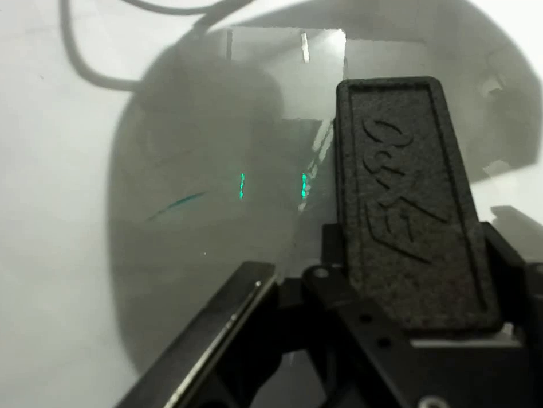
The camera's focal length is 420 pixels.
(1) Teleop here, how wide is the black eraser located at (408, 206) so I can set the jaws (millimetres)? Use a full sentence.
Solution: The width across the black eraser located at (408, 206) works out to 49 millimetres.
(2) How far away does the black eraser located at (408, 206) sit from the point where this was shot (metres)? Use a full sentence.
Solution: From where the picture was taken, the black eraser located at (408, 206) is about 0.152 metres away.
